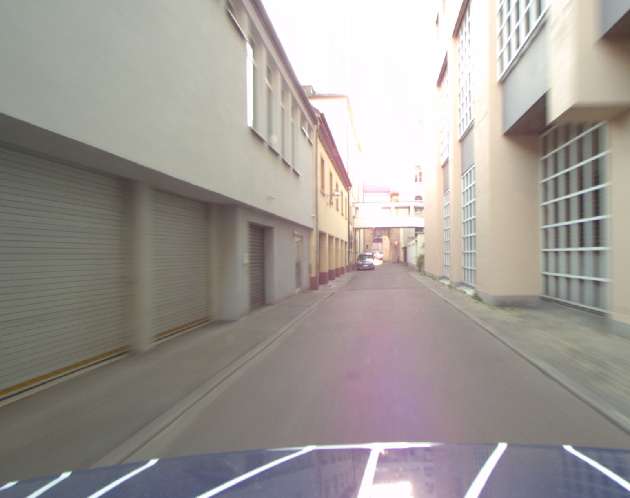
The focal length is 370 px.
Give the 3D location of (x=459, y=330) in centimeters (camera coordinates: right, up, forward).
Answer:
(313, -174, 751)

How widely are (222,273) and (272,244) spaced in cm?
291

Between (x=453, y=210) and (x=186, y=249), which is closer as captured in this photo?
(x=186, y=249)

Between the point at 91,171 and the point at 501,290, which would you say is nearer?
the point at 91,171

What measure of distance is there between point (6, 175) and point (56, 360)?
2157mm

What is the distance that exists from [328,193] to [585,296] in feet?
52.0

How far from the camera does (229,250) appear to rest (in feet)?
28.8

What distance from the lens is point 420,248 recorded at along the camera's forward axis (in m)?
29.4

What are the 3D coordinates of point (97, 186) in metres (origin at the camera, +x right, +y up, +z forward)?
(-2.89, 0.84, 5.71)

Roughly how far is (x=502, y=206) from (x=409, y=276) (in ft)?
53.8

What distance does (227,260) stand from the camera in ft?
28.7

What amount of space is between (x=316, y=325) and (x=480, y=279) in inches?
199

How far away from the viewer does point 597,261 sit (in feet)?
21.5

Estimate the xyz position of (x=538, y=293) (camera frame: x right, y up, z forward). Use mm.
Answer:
(5999, -1185, 9024)

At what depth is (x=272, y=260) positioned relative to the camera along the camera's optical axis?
1149 centimetres

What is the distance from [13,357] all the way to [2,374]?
0.67 feet

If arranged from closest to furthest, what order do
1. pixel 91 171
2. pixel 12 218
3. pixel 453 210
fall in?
1. pixel 12 218
2. pixel 91 171
3. pixel 453 210

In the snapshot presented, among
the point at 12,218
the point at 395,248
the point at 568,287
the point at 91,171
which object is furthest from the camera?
the point at 395,248

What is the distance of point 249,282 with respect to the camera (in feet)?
34.6

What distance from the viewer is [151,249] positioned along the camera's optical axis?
6.83m

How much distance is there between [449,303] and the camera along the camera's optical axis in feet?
36.4

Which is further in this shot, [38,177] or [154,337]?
[154,337]

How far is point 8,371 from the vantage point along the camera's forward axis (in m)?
4.46
